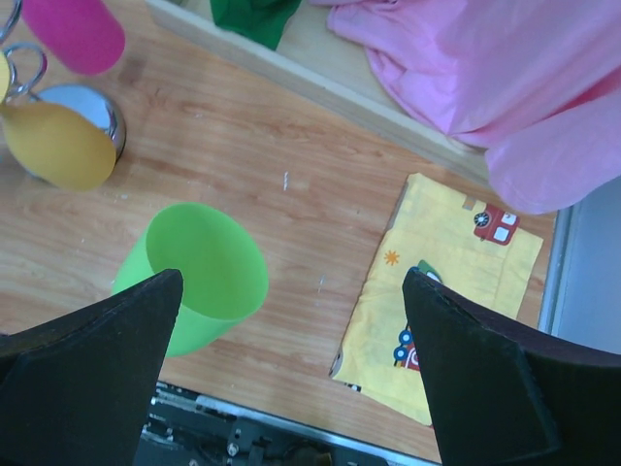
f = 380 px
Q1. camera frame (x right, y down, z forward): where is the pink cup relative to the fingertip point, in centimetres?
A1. (-22.7, -22.5, 23.6)

